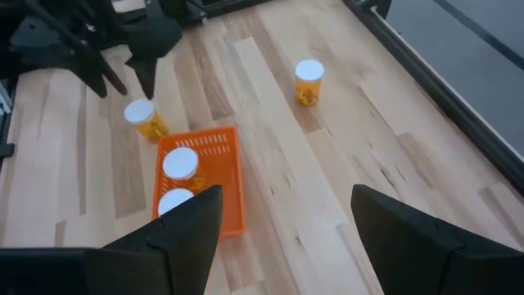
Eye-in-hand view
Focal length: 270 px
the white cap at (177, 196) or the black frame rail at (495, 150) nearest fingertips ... white cap
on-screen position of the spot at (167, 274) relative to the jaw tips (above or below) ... below
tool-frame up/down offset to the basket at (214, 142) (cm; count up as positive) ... -7
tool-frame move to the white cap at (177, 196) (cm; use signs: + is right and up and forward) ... [-11, -11, 18]
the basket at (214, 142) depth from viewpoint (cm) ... 40
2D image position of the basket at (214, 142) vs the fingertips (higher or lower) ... higher
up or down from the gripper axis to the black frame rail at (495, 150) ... down
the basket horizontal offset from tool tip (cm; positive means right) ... -8
